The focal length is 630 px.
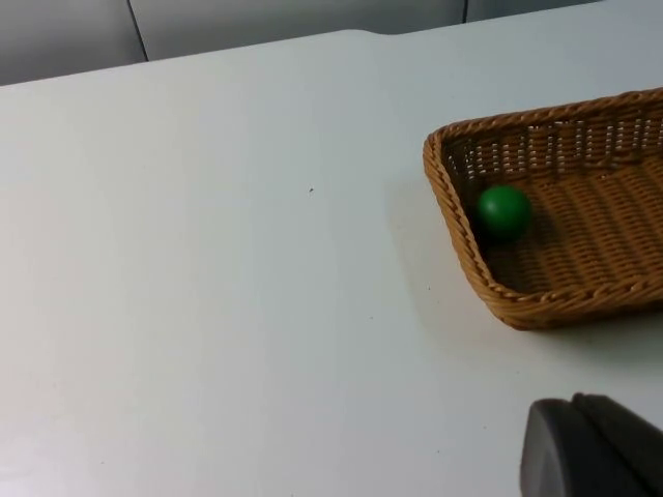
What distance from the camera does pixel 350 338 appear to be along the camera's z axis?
0.474 m

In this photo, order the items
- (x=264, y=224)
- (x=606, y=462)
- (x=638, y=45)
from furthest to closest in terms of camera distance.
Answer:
1. (x=638, y=45)
2. (x=264, y=224)
3. (x=606, y=462)

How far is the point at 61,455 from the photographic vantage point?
429mm

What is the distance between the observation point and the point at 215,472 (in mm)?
414

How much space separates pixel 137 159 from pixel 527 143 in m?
0.370

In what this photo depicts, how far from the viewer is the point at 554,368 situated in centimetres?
44.5

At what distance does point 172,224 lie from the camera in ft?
1.862

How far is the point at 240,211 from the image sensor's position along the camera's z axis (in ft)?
1.876

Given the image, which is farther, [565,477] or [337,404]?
[337,404]

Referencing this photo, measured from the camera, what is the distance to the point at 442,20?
81.5 cm

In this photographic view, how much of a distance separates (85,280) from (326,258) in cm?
20.1

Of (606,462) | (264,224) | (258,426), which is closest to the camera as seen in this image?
(606,462)

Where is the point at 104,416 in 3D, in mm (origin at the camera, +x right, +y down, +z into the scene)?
(-161, 109, 446)

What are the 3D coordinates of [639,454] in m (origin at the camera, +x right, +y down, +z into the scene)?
(0.045, 0.029, 0.095)

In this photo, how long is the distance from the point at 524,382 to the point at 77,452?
0.307m

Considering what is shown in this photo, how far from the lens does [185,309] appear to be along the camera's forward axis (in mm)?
503

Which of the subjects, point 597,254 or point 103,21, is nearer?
point 597,254

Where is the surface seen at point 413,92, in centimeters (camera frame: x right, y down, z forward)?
(8.3, -17.7, 67.4)

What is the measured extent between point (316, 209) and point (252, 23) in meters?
0.345

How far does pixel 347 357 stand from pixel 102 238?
0.826 feet

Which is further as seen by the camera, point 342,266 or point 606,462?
point 342,266

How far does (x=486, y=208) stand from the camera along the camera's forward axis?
1.623 ft

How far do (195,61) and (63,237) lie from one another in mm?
289
